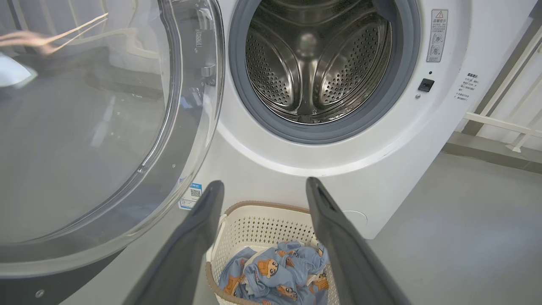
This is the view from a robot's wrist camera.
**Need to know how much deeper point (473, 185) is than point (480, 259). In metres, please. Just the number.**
0.313

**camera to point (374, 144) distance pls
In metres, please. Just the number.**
0.424

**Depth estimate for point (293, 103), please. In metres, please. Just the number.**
0.677

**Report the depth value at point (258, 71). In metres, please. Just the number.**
0.566

